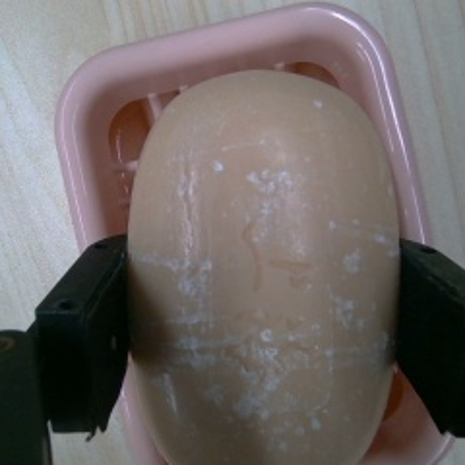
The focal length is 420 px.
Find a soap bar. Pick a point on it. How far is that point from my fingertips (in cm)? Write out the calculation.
Where the fingertips would meet: pixel (249, 256), depth: about 11.2 cm
Soap bar: pixel (264, 229), depth: about 7.1 cm
Ahead = object depth - fingertip depth = 7.1 - 11.2 = -4.1 cm
Right of the fingertips: about -0.1 cm
Down from the fingertips: about -0.7 cm
Straight-line distance = sqrt(ahead^2 + right^2 + down^2) = sqrt((-4.1)^2 + (-0.1)^2 + (-0.7)^2) = 4.2 cm
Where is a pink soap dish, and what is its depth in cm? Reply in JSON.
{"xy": [309, 39], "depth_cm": 10.2}
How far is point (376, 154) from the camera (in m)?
0.08
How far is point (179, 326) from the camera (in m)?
0.07
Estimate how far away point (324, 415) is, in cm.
7.2
